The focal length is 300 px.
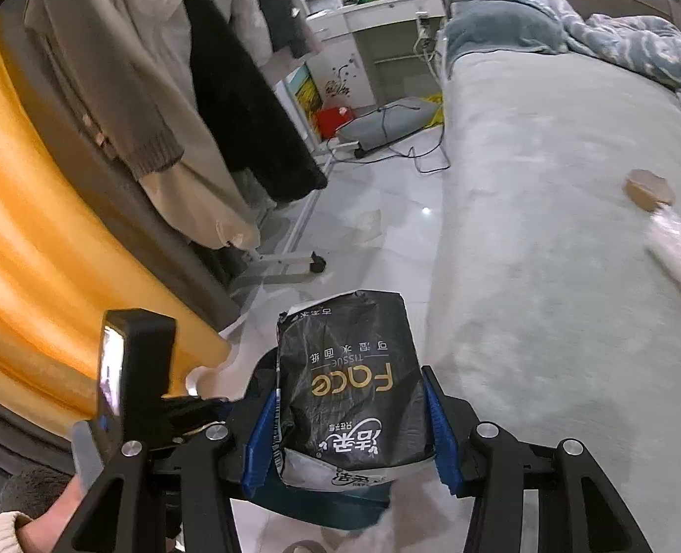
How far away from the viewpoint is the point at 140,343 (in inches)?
4.79

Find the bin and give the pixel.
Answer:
[333,509]

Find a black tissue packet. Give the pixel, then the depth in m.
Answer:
[348,386], 0.098 m

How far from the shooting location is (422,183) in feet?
3.254

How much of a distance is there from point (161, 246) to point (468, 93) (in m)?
0.712

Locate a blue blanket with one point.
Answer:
[649, 46]

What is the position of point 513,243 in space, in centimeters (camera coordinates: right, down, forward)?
(12.5, -2.5, 19.5)

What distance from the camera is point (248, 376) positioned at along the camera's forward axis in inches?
28.71

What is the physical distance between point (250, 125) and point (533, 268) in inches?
21.45

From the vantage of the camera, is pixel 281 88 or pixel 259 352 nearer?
pixel 259 352

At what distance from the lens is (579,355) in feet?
0.401

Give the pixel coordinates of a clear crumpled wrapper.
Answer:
[676,243]

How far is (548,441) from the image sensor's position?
0.343ft

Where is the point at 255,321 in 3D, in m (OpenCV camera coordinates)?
(-0.246, 0.127, 0.845)

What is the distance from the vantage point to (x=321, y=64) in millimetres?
1310

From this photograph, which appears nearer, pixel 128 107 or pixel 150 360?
pixel 150 360

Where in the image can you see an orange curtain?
(17, 238)

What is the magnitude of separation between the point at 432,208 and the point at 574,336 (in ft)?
2.689

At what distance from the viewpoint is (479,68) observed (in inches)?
19.84

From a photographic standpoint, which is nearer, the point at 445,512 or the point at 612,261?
the point at 445,512

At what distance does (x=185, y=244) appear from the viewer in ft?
2.191

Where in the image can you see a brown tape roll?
(649, 190)

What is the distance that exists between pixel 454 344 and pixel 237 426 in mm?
152
